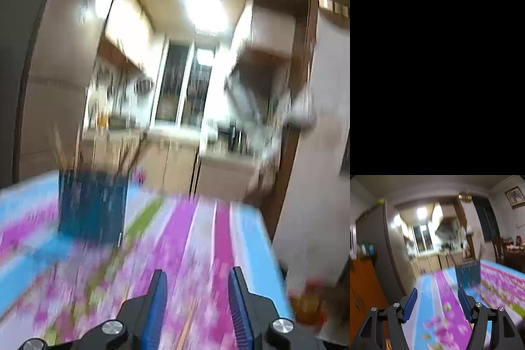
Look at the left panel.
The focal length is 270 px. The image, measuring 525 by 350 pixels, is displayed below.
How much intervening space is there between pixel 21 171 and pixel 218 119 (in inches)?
120.28

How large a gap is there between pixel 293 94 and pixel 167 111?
2.431 m

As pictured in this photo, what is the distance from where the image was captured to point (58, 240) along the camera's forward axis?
0.493 metres

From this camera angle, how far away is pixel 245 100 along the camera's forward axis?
8.697 feet

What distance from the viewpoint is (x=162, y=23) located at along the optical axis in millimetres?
3177

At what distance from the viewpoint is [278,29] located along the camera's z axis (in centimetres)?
166.7

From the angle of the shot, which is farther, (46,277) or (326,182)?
(326,182)

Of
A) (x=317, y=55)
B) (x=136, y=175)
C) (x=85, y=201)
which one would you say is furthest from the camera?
(x=136, y=175)

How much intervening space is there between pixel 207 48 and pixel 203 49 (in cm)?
5.8

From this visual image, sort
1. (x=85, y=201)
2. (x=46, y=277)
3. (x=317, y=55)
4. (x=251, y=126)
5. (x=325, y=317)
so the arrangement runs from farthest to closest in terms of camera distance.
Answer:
(x=251, y=126), (x=317, y=55), (x=325, y=317), (x=85, y=201), (x=46, y=277)

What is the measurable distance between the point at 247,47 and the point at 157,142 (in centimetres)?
184.5

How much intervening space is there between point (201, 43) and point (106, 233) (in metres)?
3.768

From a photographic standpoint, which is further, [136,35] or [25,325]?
[136,35]

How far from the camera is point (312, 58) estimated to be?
141.7 centimetres

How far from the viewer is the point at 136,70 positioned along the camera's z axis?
3.496 m

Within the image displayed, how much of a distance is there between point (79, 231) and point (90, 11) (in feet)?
4.278

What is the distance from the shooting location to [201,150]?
2248mm

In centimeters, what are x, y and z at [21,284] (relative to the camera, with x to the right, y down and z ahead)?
(-24.3, 15.8, 33.4)

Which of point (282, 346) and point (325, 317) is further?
point (325, 317)

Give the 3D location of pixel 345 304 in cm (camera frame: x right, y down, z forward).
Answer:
(112.3, 82.3, 132.4)

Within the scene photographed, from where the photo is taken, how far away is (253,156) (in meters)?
2.425

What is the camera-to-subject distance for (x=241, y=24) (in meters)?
2.252

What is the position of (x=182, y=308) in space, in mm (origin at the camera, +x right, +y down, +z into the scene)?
(9, 194, 354)
